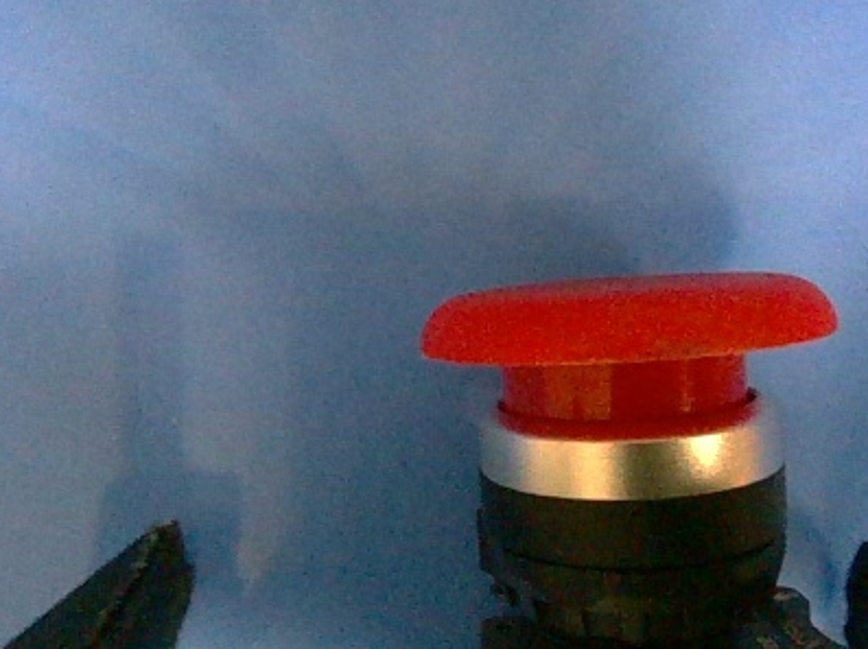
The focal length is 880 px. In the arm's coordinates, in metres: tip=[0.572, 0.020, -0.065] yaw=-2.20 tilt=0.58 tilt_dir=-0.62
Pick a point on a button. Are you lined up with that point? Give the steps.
Button: at (632, 470)
Where the gripper would land: (499, 535)
Gap right in the picture ≈ 0.009 m
Gap up in the picture ≈ 0.010 m
Picture right, in the arm's axes = (cos(yaw), sin(yaw)) = (cos(-2.20), sin(-2.20)) = (-0.589, -0.808)
Picture up, in the arm's axes = (-sin(yaw), cos(yaw)) = (0.808, -0.589)
Move = gap right × picture right + gap up × picture up = 0.009 × (-0.589, -0.808) + 0.010 × (0.808, -0.589) = (0.003, -0.013) m
Target = tip + move = (0.572, 0.020) + (0.003, -0.013) = (0.575, 0.007) m
Distance to move = √(0.003² + (-0.013)²) = 0.013 m
Lined up (within 0.02 m)? 0.013 < 0.02, so yes
